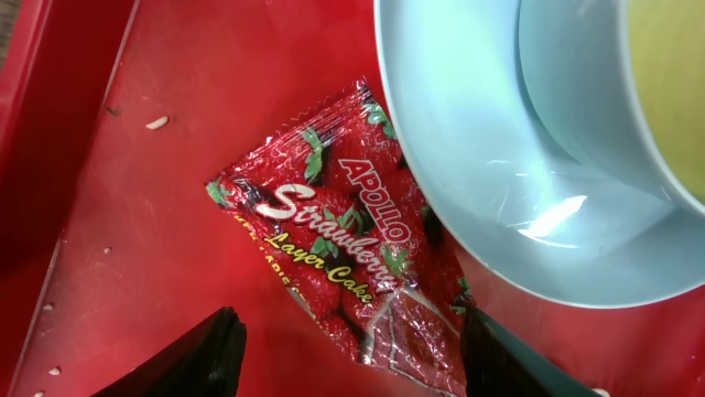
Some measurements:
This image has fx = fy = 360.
how to center the jaws on the light-blue plate at (474,165)? left or right, up or down, how much
In centimetres, please. Round it. 4 centimeters right, 3 centimeters up.
Along the tool's pointing axis, how far past the tip is the yellow cup at (672,76), in centimetres? Round it. 1 centimeter.
Tell me how to nudge the arm so it's aiming right at the yellow cup at (672,76). In centimetres, please. Round it. 7 centimeters right, 6 centimeters up.
How much more forward travel do the fingers need to be level with the light-blue plate at (474,165), in centimetres? Round it. 4 centimeters.
